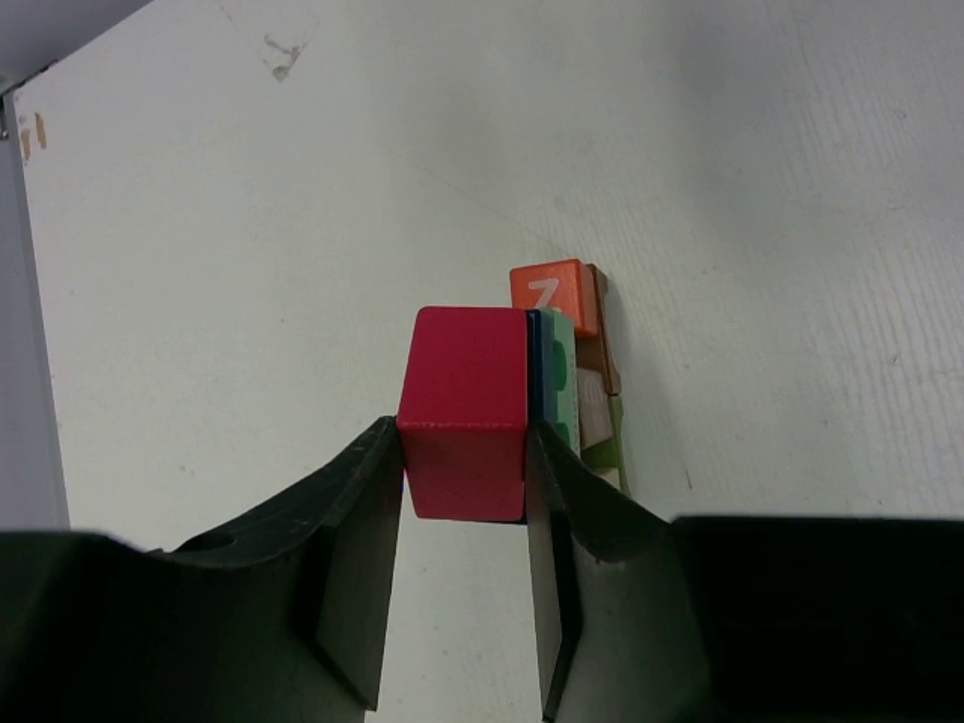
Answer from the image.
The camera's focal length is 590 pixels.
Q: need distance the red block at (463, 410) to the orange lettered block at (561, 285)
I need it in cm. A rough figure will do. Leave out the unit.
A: 11
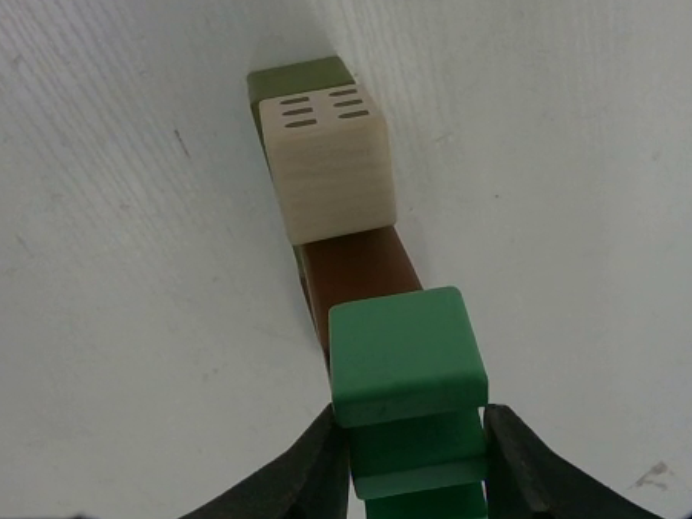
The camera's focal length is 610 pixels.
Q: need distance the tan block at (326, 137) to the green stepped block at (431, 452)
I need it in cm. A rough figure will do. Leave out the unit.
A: 7
